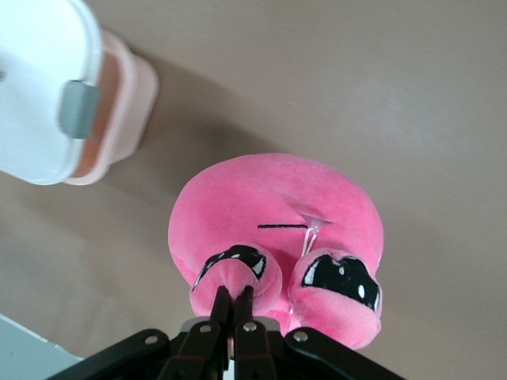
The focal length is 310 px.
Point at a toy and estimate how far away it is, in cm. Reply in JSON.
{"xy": [275, 223], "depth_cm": 20.5}
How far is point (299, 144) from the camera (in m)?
0.549
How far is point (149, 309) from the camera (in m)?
0.699
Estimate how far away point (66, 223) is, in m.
0.677
